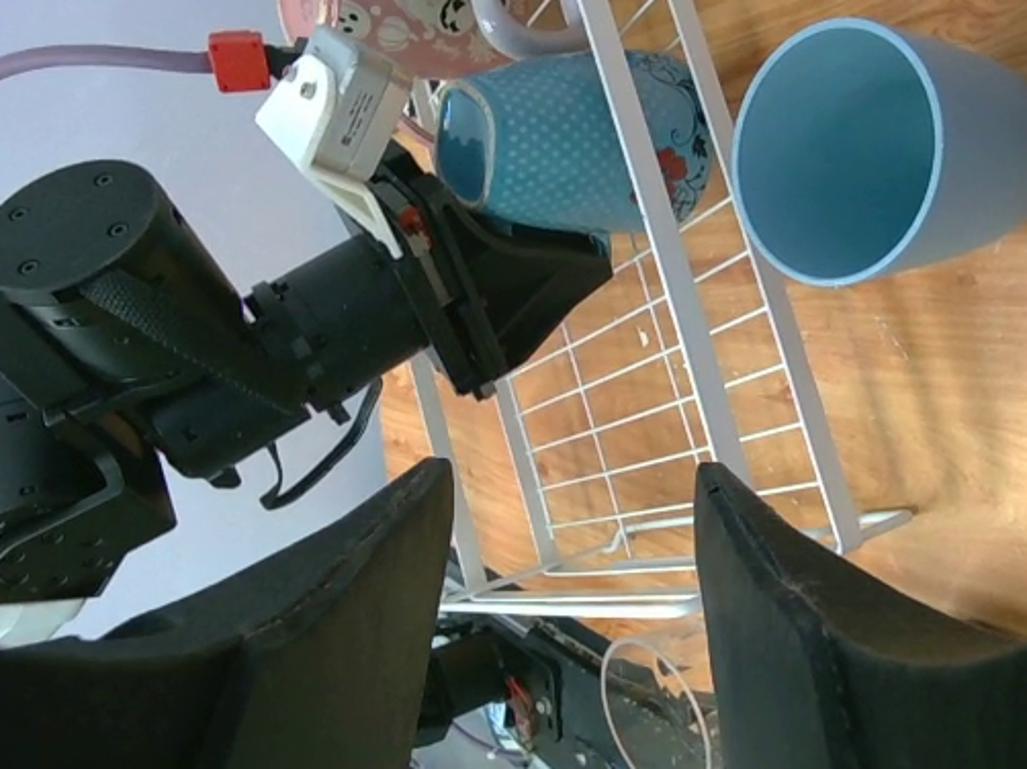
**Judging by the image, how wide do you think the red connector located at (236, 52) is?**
18 mm

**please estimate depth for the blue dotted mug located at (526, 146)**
310 mm

